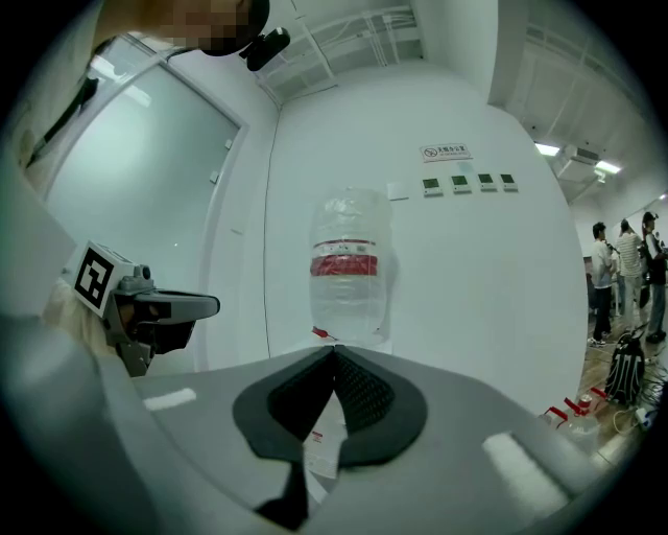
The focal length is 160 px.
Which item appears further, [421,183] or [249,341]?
[249,341]

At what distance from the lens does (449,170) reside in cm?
58.3

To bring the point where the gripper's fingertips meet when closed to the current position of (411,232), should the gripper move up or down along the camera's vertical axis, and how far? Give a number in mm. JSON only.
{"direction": "up", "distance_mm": 195}

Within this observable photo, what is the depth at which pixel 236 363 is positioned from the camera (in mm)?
827

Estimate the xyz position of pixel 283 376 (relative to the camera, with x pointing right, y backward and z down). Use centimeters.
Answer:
(-2.5, -6.7, 5.4)

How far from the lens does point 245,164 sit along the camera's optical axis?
1033 millimetres

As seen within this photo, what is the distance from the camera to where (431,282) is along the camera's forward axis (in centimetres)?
56.0

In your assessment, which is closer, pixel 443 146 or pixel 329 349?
pixel 329 349

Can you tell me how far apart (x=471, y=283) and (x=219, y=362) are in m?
1.335

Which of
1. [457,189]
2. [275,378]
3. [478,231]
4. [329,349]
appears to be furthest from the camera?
[457,189]

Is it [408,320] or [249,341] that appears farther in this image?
[249,341]

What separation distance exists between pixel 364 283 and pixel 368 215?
0.658 ft

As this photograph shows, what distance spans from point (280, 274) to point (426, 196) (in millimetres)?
813

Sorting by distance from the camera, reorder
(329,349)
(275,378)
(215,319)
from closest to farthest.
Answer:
(275,378) < (329,349) < (215,319)

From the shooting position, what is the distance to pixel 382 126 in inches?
30.15

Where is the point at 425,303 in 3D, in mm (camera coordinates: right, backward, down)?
(353, -556, 144)

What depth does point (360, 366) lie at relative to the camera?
0.254 ft

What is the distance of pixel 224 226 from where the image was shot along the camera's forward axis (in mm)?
900

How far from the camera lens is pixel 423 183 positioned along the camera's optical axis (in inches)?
24.61

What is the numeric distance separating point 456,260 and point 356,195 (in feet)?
1.518

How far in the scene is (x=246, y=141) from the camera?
3.362ft

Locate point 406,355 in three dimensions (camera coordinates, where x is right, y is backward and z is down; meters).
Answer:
(0.284, -0.542, 0.351)

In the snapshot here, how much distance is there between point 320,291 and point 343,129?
1094 millimetres

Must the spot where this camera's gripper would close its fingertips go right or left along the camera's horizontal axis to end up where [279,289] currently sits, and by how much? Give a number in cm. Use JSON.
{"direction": "left", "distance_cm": 28.4}

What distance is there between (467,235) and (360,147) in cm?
73.5

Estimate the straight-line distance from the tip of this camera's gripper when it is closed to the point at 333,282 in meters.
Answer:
0.328

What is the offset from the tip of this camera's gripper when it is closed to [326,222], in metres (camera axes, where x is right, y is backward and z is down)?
(-0.017, -0.370, -0.189)
